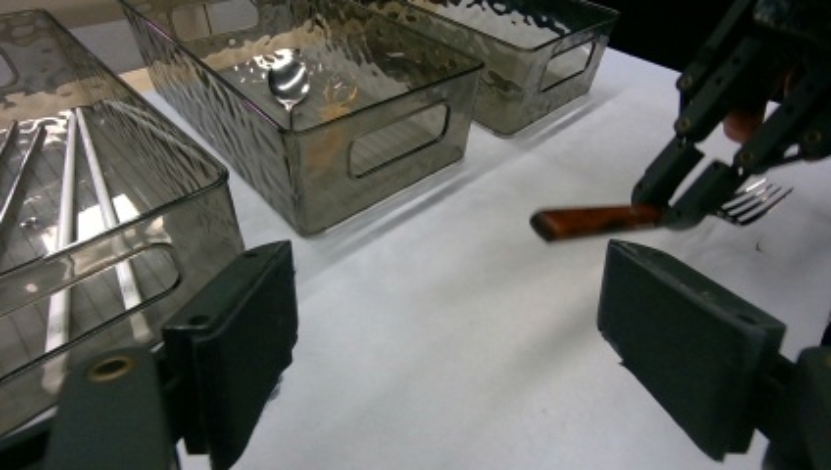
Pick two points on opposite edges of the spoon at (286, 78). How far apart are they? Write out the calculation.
Physical size ~ 3.4 cm
Edges: (271, 87), (306, 69)
Size in the image = sqrt((306 - 271)**2 + (87 - 69)**2) = 39 px
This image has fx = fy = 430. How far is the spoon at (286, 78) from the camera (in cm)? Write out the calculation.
Distance from the camera = focal length * physical size / size in the image = 430 * 3.4 / 39 = 37.5 cm
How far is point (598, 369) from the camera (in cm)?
21.6
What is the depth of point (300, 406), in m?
0.192
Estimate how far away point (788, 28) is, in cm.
18.2
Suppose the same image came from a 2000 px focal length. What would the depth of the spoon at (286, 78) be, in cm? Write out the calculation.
Distance from the camera = focal length * physical size / size in the image = 2000 * 3.4 / 39 = 174.4 cm
